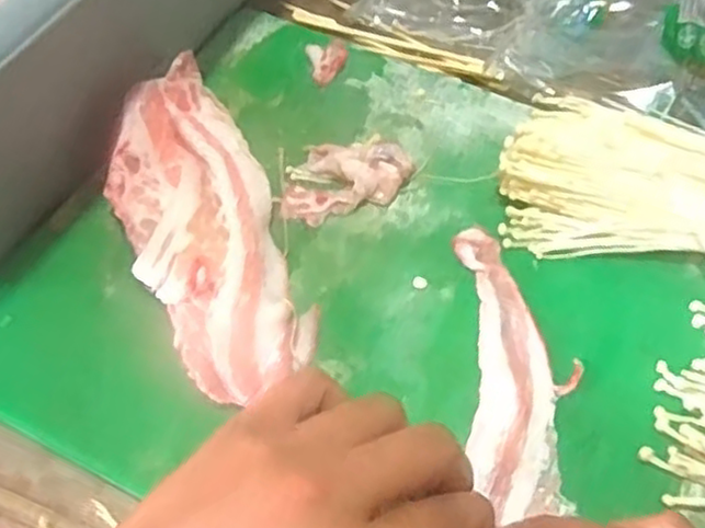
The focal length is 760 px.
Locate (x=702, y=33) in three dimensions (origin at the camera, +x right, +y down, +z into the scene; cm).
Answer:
(20.8, -13.7, 46.0)

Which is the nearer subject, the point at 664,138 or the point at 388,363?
the point at 388,363

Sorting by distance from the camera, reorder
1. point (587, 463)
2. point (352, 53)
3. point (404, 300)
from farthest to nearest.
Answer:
point (352, 53) → point (404, 300) → point (587, 463)

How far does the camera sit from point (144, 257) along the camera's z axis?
37.3cm

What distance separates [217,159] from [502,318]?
165 mm

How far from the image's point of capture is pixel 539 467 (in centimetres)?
33.3

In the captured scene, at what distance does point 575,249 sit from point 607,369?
66 millimetres

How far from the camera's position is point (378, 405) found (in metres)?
0.290

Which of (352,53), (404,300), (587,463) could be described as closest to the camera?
(587,463)

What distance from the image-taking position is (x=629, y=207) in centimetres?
38.9

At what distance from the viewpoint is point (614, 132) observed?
0.403m

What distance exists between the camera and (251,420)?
28.0 centimetres

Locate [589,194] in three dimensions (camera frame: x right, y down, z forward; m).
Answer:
(0.121, -0.036, 0.394)

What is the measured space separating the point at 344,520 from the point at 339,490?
0.035 feet

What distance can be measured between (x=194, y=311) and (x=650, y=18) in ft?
1.166

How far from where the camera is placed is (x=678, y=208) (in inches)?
15.24

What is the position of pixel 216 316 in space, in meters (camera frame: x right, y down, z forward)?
(-0.064, 0.024, 0.356)

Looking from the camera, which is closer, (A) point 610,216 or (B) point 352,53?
(A) point 610,216

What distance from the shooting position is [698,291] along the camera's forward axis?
1.268 feet

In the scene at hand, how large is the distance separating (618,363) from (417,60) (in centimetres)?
23.6

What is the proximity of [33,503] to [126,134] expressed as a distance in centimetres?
18.6

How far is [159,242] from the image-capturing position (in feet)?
1.235

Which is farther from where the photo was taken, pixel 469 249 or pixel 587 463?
pixel 469 249
